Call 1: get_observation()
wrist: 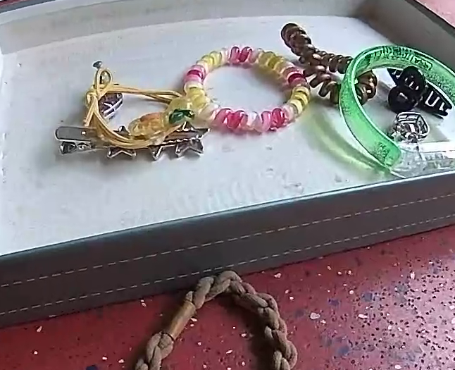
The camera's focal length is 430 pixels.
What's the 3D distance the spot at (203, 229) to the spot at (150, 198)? Roughly 2.1 in.
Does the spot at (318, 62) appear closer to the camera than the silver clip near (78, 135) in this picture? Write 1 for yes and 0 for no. 0
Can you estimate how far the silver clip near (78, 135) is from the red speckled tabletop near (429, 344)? Roughly 6.2 in.
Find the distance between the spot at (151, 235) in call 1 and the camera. Roughly 4.5 in.
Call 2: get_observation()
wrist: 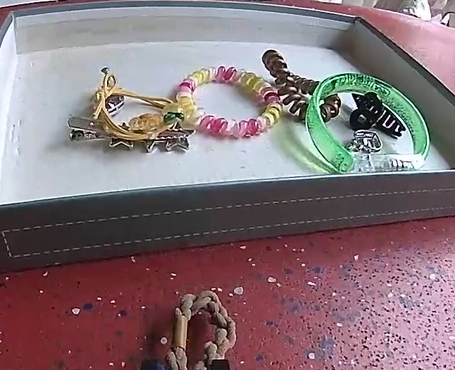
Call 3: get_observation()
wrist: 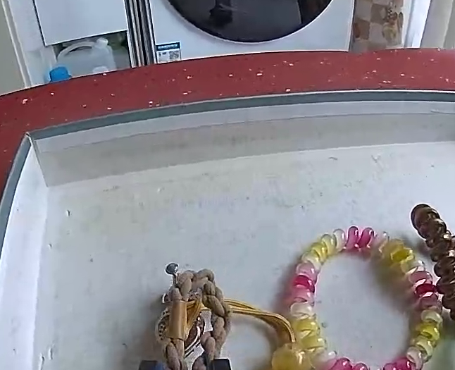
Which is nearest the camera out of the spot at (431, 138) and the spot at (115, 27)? The spot at (431, 138).
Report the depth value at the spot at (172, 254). Roughly 7.2 in.
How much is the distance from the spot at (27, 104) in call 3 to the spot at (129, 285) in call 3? Roughly 7.7 in.
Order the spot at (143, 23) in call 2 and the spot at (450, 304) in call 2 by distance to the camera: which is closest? The spot at (450, 304) in call 2.
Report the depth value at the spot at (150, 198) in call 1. Roughly 6.5 in.
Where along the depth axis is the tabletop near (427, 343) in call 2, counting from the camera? Roughly 6.4 in.
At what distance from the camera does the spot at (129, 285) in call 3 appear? Roughly 6.7 in.
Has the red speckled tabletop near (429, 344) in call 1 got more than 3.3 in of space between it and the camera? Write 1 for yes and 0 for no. 1
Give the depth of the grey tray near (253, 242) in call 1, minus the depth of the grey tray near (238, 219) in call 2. -1.7 in.
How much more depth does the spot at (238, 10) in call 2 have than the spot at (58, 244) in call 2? Roughly 7.1 in.
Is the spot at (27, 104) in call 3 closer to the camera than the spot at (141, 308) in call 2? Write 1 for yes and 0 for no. 0
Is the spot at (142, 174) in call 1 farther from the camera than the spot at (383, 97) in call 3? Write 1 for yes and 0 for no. 0
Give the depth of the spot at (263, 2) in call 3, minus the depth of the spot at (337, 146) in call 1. 35.5 in.
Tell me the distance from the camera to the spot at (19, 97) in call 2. Roughly 9.6 in.
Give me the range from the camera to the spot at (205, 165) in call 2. Roughly 8.5 in.
